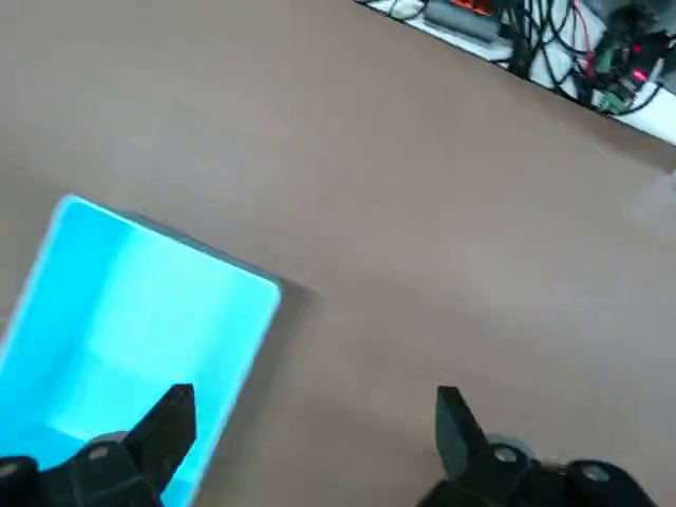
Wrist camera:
> How far from the spot at pixel <160, 317> is the spot at pixel <475, 72> in mm? Number only.
510
> How far from the spot at pixel <541, 329> is the spot at pixel <487, 316> in mm? Number only.
75
> How far from the spot at pixel <32, 334> is the spot at pixel <445, 348> in mm? Number only.
479
> Compute the depth of the spot at pixel <487, 316> in camera coordinates. In mm, please. Number only.
538
> What is the depth value of the spot at pixel <475, 72> in mm? Number only.
515
> Looking at this photo, would you say the spot at pixel <32, 334> is nearer to the camera than the spot at pixel <541, 329>?
yes
> Work out how far the spot at pixel <445, 348> is from the camera's viewpoint. In mm, please. Number only.
540
